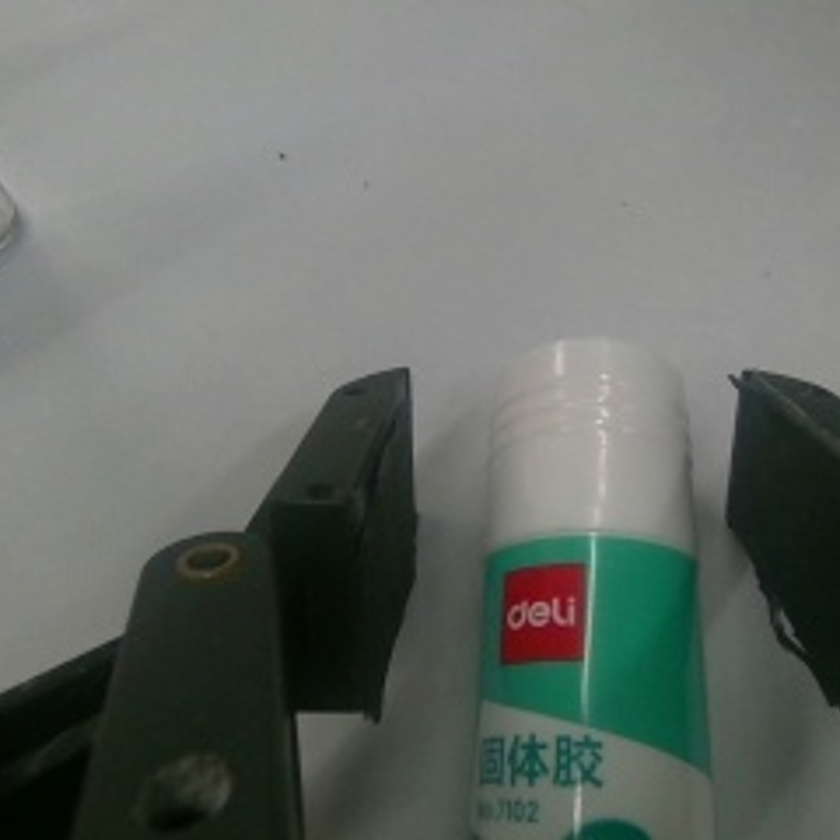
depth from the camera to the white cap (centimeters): 8
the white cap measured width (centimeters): 2
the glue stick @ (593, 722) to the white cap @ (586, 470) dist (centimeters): 3
